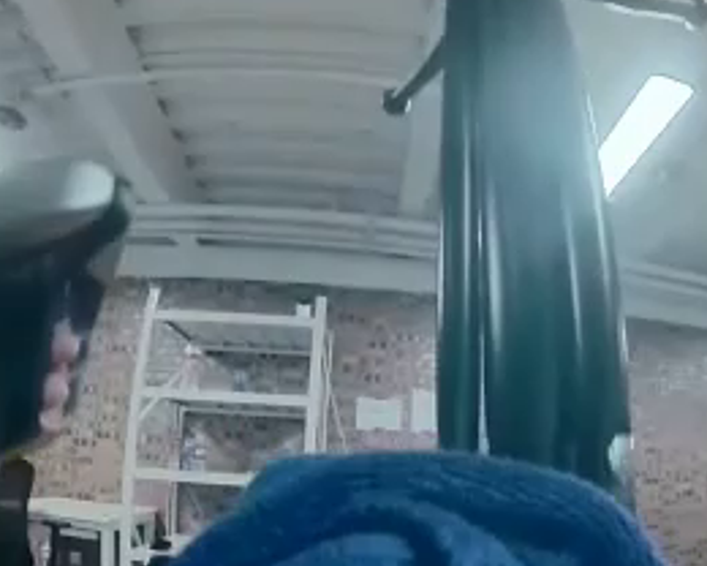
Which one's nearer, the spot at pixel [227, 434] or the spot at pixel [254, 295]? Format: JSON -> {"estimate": "spot at pixel [227, 434]"}
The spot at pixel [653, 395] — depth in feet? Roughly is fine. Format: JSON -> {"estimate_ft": 9}
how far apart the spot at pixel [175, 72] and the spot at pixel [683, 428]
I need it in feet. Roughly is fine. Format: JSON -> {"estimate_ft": 14}
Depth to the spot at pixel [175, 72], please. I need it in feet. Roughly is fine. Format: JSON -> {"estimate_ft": 6}
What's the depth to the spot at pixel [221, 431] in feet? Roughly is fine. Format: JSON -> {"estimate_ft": 9}
